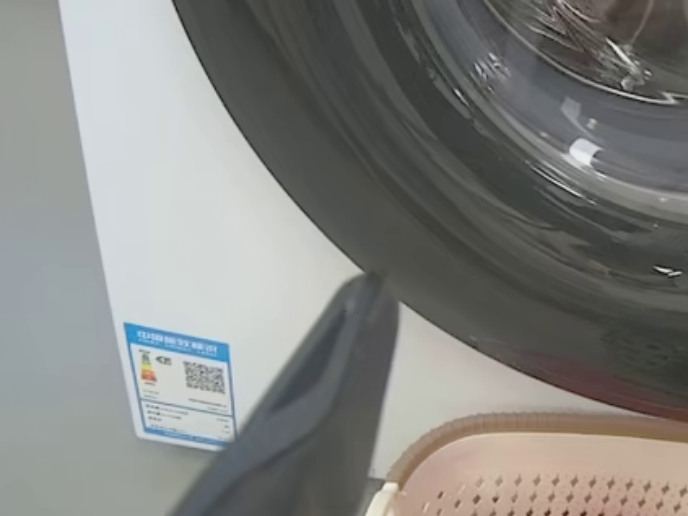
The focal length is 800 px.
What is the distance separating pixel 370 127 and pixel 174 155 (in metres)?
0.12

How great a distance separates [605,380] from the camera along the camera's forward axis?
1.297 feet

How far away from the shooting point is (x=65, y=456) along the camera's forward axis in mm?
620

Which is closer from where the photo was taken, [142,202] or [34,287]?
[142,202]

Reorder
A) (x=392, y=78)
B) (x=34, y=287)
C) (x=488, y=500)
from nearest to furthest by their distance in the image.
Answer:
1. (x=392, y=78)
2. (x=488, y=500)
3. (x=34, y=287)

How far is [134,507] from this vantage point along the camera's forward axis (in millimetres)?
588

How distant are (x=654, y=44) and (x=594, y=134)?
53mm

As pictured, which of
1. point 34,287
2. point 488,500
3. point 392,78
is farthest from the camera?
point 34,287

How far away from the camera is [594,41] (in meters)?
0.36

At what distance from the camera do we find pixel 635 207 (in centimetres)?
36.3

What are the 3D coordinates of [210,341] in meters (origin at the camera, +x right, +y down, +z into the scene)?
(-0.075, 0.049, 0.527)

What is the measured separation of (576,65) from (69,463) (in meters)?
0.44

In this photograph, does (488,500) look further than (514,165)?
Yes

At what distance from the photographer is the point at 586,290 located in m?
0.38

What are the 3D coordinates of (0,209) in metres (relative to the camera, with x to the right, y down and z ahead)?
(-0.289, -0.046, 0.794)

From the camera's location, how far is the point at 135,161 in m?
0.45

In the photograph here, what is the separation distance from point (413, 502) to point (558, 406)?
0.10 meters

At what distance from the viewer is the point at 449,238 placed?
383 mm

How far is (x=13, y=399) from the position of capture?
2.151 feet

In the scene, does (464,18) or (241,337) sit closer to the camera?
(464,18)

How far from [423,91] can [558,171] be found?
7.5 cm

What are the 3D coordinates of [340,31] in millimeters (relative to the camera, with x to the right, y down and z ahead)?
(-2, -96, 347)

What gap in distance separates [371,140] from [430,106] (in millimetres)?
30
